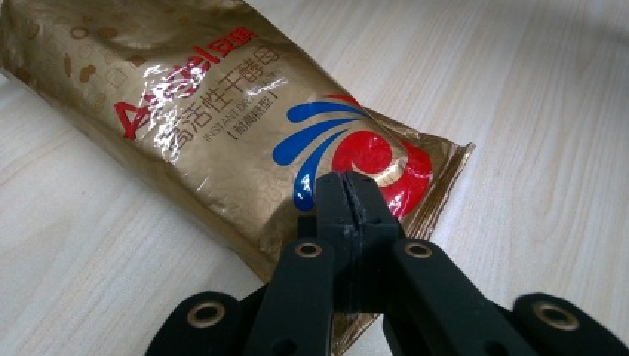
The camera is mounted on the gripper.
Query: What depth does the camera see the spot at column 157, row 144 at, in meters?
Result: Approximately 0.109 m
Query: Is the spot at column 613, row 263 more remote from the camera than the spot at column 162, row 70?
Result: Yes
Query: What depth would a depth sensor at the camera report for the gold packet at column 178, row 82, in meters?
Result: Approximately 0.114 m
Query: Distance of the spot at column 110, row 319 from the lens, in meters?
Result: Approximately 0.110 m
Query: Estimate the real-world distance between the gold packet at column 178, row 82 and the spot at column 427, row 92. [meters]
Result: Approximately 0.122 m
